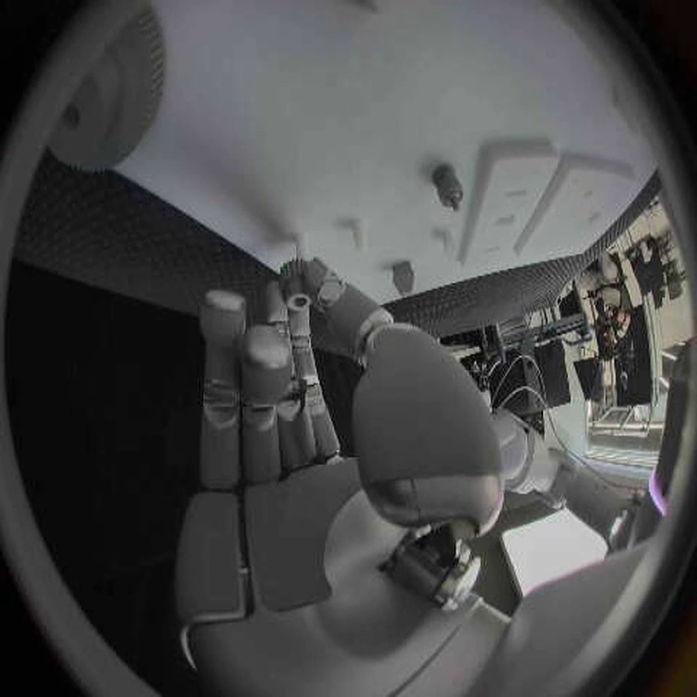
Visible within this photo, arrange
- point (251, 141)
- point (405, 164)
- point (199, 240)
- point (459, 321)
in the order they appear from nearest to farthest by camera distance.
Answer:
point (251, 141) < point (405, 164) < point (199, 240) < point (459, 321)

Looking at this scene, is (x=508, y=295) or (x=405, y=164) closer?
(x=405, y=164)

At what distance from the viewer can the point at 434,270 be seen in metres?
0.191

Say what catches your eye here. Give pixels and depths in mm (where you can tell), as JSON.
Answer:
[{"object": "board", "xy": [363, 116]}, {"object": "peg", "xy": [446, 185], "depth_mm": 81}]

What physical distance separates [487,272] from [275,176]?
0.243 m

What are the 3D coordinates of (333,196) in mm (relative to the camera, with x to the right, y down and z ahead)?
(-5, -69, 99)

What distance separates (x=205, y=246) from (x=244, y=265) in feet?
0.120

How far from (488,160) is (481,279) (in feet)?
0.630

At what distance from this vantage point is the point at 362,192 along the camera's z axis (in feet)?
0.323

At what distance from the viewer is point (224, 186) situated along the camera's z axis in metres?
0.076

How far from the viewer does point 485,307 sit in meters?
0.344

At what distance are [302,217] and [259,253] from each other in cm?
4.4

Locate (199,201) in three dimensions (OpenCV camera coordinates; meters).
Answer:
(-0.078, -0.064, 0.078)

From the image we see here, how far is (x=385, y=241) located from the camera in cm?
14.2

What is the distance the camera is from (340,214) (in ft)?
0.368

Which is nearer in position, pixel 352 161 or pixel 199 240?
pixel 352 161

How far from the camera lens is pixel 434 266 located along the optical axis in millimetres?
182

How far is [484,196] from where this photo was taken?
0.089 meters
